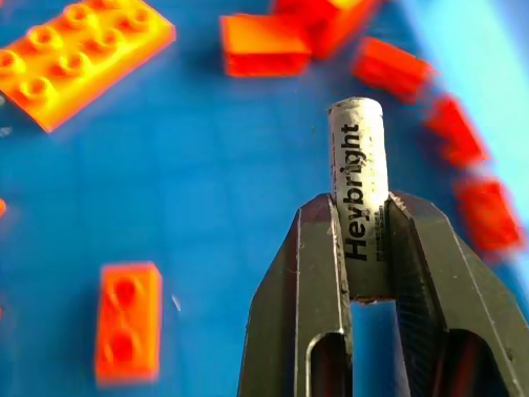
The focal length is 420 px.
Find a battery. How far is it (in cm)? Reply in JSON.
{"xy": [355, 118], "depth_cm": 10.2}
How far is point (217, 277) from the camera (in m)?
0.139
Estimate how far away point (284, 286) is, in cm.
6.7
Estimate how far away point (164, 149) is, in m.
0.156
